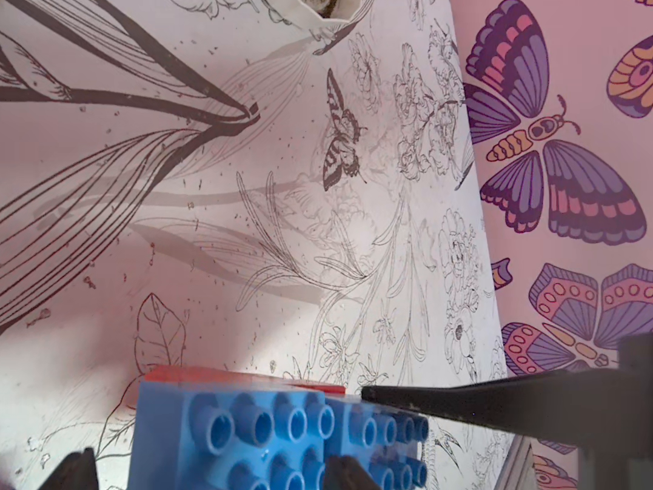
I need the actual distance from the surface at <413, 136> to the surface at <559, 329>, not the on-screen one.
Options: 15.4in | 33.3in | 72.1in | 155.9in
15.4in
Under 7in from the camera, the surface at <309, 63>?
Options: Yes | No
No
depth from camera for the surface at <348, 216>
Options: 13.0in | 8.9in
13.0in
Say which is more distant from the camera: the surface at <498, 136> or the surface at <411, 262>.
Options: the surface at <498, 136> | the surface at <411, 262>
the surface at <498, 136>
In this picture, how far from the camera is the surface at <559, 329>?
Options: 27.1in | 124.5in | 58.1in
27.1in
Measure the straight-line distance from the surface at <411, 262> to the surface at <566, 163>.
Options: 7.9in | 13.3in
13.3in
